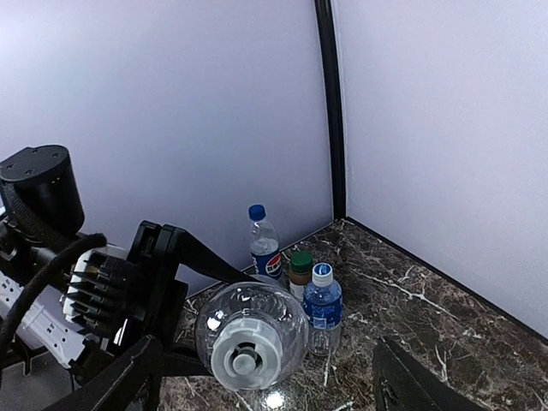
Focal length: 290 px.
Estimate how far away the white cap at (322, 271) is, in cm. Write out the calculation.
Actual size ≈ 3.5 cm
Edge pixels: (322, 263), (322, 286)
Size in pixels = 286 − 263 = 23 px
Distance = focal length × actual size / size in pixels = 290 × 3.5 / 23 = 44.1 cm
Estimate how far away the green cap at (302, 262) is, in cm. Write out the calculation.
Actual size ≈ 3.7 cm
Edge pixels: (291, 262), (312, 262)
Size in pixels = 312 − 291 = 21 px
Distance = focal length × actual size / size in pixels = 290 × 3.7 / 21 = 51.1 cm
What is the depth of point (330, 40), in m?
0.656
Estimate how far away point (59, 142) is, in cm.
45.1
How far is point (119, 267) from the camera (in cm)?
11.4
